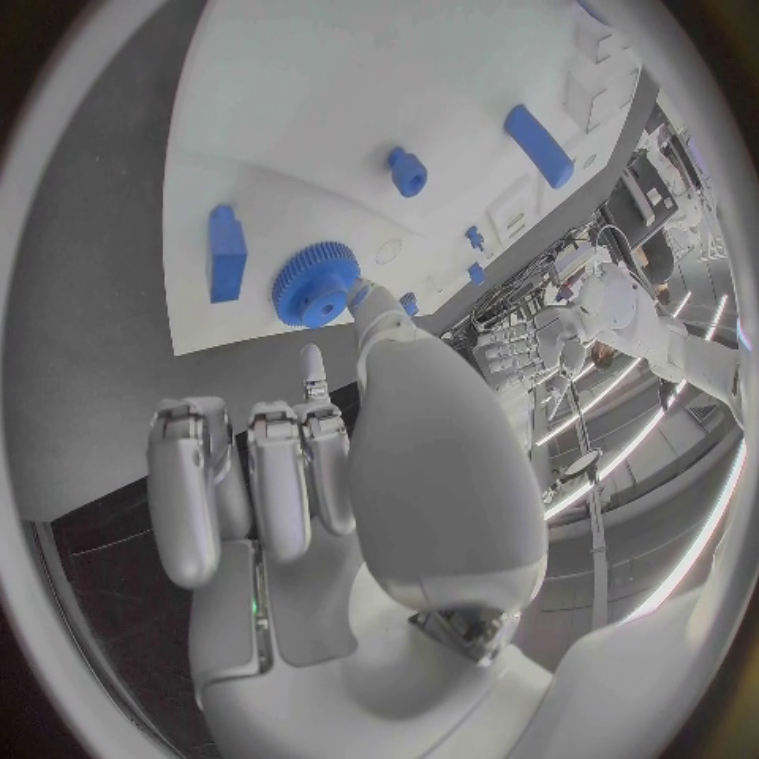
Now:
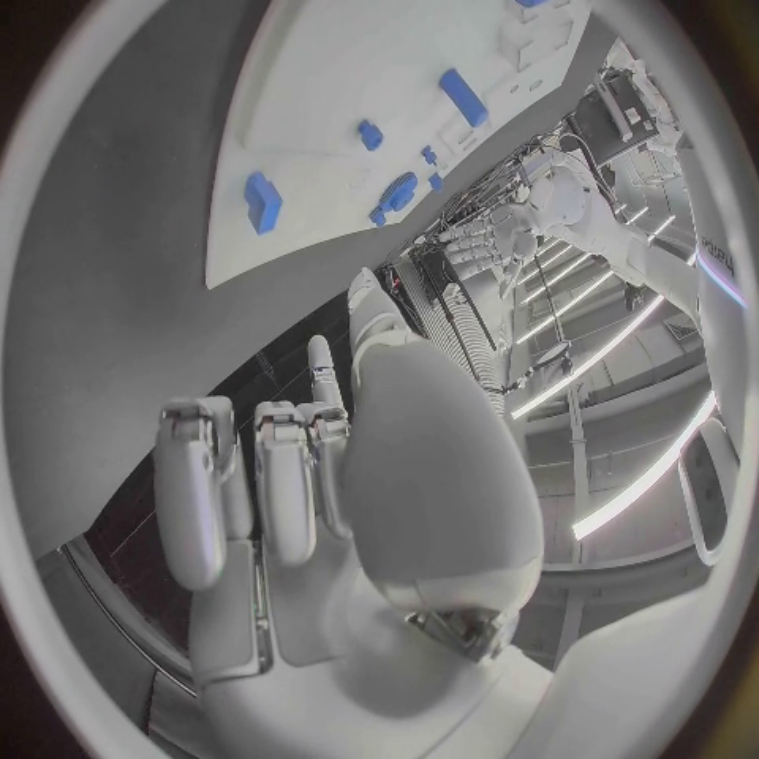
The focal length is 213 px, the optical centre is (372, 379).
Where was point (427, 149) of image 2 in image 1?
[473, 230]
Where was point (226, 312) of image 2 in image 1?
[210, 384]
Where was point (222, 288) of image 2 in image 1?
[199, 357]
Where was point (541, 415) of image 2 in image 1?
[559, 522]
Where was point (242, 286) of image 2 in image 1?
[229, 360]
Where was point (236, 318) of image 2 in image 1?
[225, 392]
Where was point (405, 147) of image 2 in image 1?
[449, 221]
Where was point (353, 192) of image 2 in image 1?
[379, 269]
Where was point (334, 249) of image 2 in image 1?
[353, 336]
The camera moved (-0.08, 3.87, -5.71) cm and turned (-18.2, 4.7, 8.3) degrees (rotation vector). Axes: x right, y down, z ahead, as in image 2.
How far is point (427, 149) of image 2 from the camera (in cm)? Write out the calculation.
Match in image 1: (473, 230)
Lens distortion: too large to triangulate
Depth ≈ 19.4 cm
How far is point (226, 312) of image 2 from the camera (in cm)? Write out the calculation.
Match in image 1: (210, 384)
Lens distortion: too large to triangulate
Depth ≈ 21.1 cm
